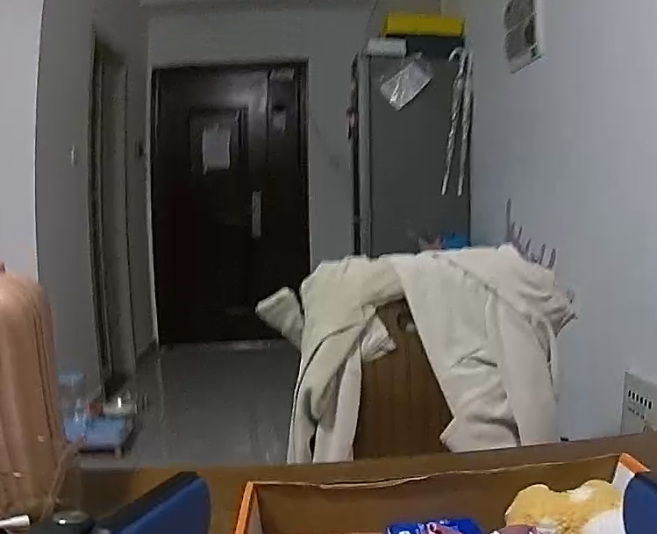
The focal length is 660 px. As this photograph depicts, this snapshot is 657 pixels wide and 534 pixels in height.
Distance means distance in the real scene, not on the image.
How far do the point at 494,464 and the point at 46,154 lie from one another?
258.8cm

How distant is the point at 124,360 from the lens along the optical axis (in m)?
4.029

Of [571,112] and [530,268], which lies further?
[571,112]

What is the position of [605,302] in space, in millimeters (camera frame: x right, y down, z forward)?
(784, 96, 1747)

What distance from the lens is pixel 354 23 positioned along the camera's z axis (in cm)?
463.5

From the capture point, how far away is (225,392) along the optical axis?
362.5 centimetres

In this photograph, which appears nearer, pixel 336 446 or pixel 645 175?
pixel 336 446

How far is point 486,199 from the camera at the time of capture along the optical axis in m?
2.897

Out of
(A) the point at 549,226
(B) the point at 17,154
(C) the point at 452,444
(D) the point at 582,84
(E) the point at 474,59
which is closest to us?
(C) the point at 452,444

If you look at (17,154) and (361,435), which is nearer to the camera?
(361,435)

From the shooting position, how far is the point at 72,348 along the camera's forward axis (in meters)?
3.005

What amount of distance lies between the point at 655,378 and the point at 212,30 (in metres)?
4.091

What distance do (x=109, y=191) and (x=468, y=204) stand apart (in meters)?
2.214

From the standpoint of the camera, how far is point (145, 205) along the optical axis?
4588 mm

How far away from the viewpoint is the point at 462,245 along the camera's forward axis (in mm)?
3128

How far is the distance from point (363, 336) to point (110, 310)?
9.976 ft

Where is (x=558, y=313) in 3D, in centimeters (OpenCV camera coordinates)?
(43.8, 8.6, 120.1)

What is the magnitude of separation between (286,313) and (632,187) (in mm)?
960

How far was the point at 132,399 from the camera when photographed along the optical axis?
10.883 feet

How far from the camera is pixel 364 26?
15.171ft

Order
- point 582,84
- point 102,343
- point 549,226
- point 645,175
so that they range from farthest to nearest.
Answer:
point 102,343
point 549,226
point 582,84
point 645,175

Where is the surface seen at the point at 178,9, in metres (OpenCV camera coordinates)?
(-1.152, -1.913, 4.542)

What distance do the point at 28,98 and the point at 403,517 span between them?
2582mm
